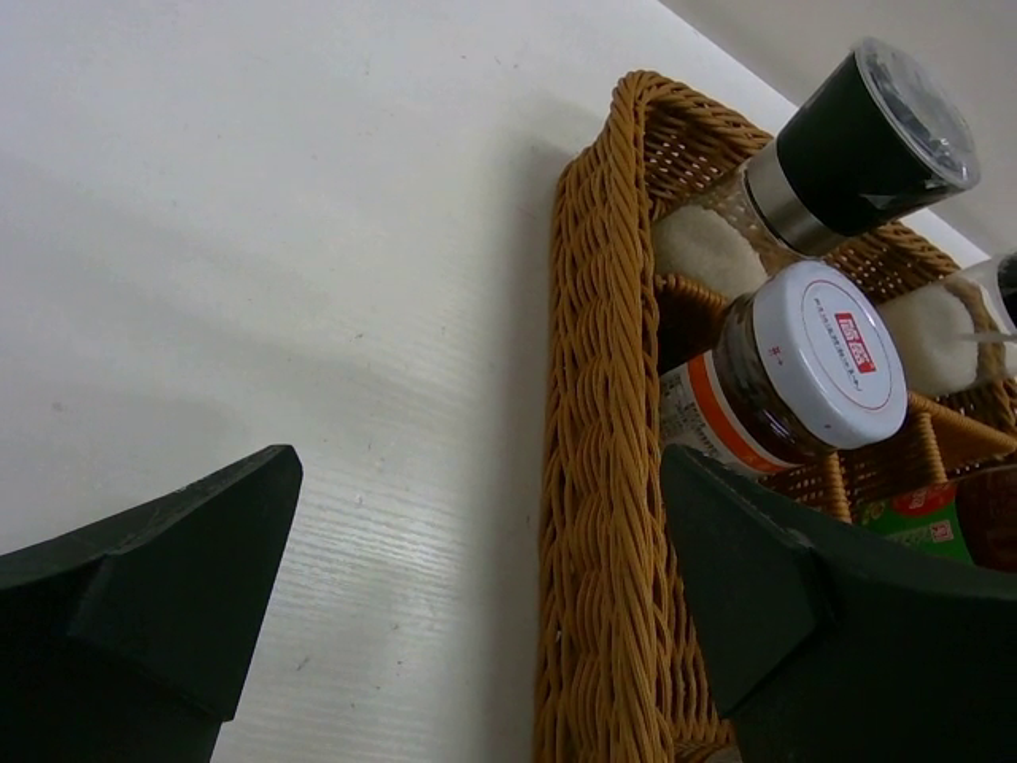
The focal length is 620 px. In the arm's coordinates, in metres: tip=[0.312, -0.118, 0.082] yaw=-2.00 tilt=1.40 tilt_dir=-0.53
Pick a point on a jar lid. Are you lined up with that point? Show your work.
Jar lid: at (827, 353)
Going straight down, the gripper lands at: (372, 527)
Gap right in the picture ≈ 0.099 m
Gap up in the picture ≈ 0.042 m
Picture right, in the arm's axes = (cos(yaw), sin(yaw)) = (cos(-2.00), sin(-2.00)) = (-0.416, -0.909)
Picture up, in the arm's axes = (-sin(yaw), cos(yaw)) = (0.909, -0.416)
Move = gap right × picture right + gap up × picture up = 0.099 × (-0.416, -0.909) + 0.042 × (0.909, -0.416) = (-0.003, -0.107) m
Target = tip + move = (0.312, -0.118) + (-0.003, -0.107) = (0.309, -0.225) m
Length of the move = √((-0.003)² + (-0.107)²) = 0.107 m
Lined up (within 0.02 m)? 0.107 ≥ 0.02, so no
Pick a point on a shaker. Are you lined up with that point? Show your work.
Shaker: at (866, 143)
Going straight down, the gripper lands at: (372, 527)
Gap right in the picture ≈ 0.106 m
Gap up in the picture ≈ 0.108 m
Picture right, in the arm's axes = (cos(yaw), sin(yaw)) = (cos(-2.00), sin(-2.00)) = (-0.416, -0.909)
Picture up, in the arm's axes = (-sin(yaw), cos(yaw)) = (0.909, -0.416)
Move = gap right × picture right + gap up × picture up = 0.106 × (-0.416, -0.909) + 0.108 × (0.909, -0.416) = (0.054, -0.141) m
Target = tip + move = (0.312, -0.118) + (0.054, -0.141) = (0.366, -0.259) m
Length of the move = √(0.054² + (-0.141)²) = 0.151 m
Lined up (within 0.02 m)? 0.151 ≥ 0.02, so no
